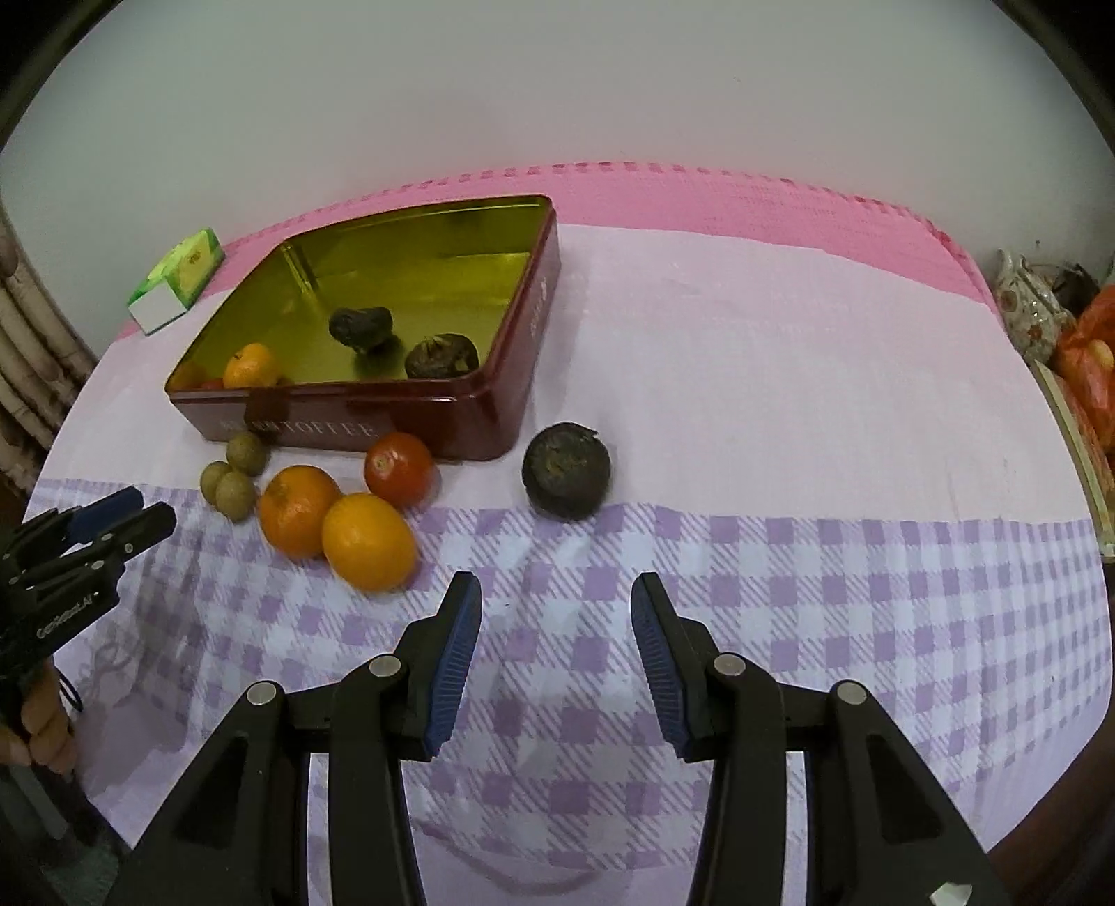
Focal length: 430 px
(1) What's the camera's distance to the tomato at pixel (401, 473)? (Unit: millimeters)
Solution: It's roughly 165 mm from the lens.
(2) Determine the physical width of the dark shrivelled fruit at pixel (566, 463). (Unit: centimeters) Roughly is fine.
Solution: About 4 cm, judging by the image.
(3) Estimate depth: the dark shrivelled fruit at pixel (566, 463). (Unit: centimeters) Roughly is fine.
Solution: It's 16 cm away.
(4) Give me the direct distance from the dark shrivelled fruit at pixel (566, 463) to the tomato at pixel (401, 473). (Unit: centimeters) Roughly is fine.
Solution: They're about 7 cm apart.
